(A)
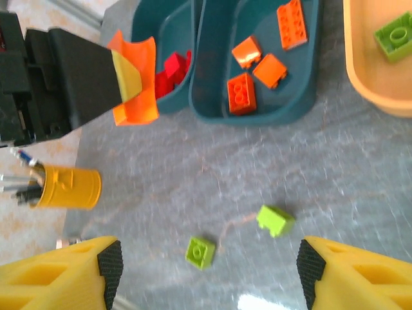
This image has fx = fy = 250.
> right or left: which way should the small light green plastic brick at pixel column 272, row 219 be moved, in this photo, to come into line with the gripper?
Left.
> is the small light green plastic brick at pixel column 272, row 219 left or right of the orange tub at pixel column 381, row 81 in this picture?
Left.
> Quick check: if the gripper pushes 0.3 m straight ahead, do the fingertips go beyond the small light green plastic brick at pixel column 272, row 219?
Yes.
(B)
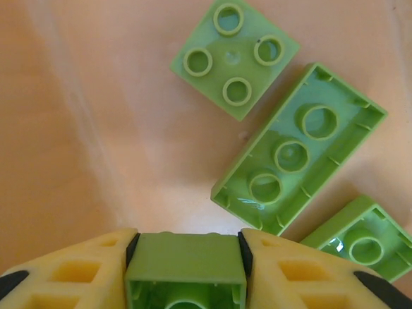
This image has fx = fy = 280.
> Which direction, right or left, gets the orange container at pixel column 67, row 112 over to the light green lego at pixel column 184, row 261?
Right.
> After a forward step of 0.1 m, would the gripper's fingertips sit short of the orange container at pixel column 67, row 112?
No.
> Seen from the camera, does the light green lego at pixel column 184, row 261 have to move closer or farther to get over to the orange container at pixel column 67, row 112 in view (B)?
Farther.
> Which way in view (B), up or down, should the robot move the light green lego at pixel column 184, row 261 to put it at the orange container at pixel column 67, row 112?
Up.
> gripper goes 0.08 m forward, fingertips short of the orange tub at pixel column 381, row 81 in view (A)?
Yes.
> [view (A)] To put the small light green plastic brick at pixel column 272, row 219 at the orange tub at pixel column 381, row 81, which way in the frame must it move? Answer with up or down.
Up.
